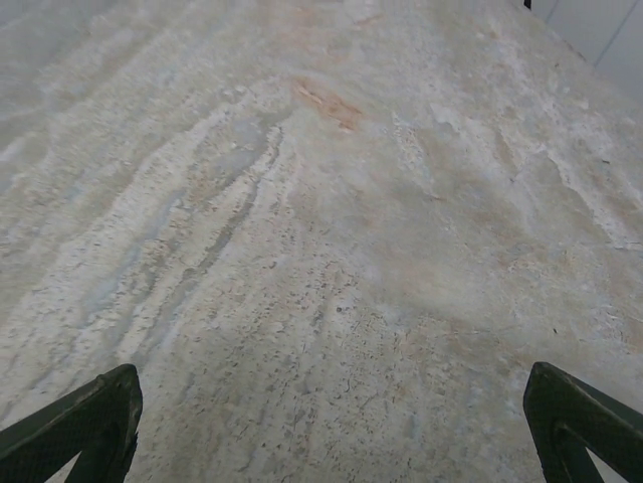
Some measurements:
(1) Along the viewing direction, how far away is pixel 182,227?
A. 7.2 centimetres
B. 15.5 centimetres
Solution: B. 15.5 centimetres
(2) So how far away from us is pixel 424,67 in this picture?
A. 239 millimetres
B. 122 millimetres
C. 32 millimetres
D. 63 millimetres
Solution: A. 239 millimetres
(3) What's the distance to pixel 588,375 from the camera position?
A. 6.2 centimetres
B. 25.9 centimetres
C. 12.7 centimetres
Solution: C. 12.7 centimetres
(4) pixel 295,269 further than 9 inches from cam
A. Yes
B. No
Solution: B. No
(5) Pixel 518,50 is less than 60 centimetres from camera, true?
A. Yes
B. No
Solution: A. Yes
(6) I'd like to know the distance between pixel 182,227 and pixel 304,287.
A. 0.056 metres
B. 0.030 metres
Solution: A. 0.056 metres
